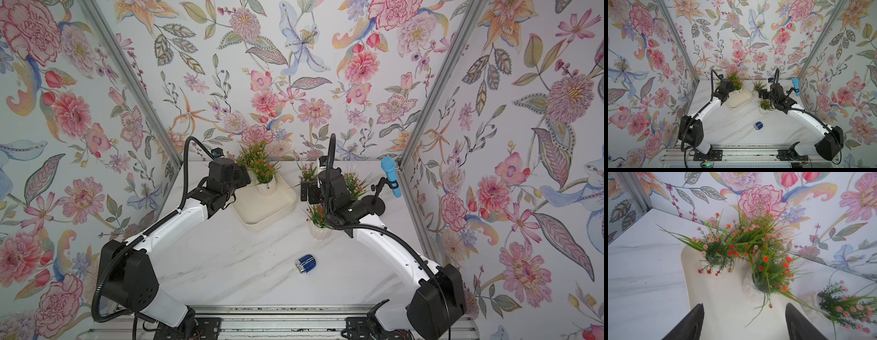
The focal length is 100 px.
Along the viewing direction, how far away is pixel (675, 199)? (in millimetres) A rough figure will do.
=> 393 mm
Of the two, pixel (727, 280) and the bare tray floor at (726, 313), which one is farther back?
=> pixel (727, 280)
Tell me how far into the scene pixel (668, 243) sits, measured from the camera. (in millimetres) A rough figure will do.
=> 362 mm
